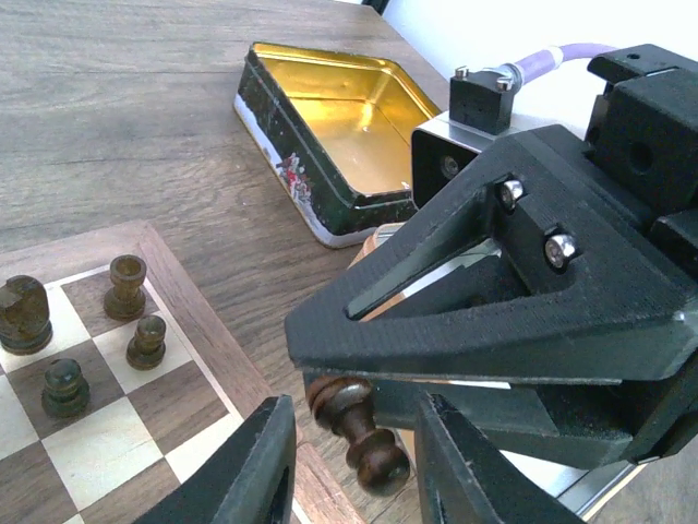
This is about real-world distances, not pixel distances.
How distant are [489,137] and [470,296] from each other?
0.061 m

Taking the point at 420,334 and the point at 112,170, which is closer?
the point at 420,334

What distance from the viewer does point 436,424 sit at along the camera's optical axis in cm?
7.5

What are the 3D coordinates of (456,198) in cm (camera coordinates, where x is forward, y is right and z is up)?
(10.8, 2.6, 1.7)

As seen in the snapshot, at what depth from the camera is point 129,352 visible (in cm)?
18.0

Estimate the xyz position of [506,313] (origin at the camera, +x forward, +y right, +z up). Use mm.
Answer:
(84, 30, -9)

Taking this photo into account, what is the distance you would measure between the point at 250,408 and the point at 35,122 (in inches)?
9.02

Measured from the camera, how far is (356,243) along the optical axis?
1.072 feet

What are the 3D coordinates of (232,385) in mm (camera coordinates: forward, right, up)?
(195, -55, -55)

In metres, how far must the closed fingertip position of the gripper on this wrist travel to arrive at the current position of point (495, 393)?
0.038

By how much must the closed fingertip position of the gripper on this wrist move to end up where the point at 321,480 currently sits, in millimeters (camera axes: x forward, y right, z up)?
(92, -15, -60)

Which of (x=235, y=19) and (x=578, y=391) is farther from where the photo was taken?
(x=235, y=19)

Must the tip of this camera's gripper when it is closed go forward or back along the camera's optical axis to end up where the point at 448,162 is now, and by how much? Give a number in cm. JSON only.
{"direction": "forward", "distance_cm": 6.6}

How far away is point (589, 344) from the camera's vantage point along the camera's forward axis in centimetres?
7.7

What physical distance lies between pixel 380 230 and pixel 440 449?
19.5 cm

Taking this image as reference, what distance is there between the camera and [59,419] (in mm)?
158

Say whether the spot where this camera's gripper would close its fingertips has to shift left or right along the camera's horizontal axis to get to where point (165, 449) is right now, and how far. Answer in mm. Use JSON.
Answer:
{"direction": "left", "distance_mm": 75}

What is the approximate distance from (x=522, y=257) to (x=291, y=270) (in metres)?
0.200

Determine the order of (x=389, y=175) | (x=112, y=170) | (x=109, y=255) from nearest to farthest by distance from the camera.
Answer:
(x=109, y=255)
(x=112, y=170)
(x=389, y=175)

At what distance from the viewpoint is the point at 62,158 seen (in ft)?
0.846

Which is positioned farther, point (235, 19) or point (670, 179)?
point (235, 19)

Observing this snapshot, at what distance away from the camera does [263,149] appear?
1.117ft

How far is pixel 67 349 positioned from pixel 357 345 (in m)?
0.145

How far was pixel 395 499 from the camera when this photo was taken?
8.78 inches

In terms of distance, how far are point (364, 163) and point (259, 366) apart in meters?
0.227

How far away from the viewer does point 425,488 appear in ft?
0.272

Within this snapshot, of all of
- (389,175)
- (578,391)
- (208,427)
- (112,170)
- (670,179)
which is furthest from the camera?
(389,175)
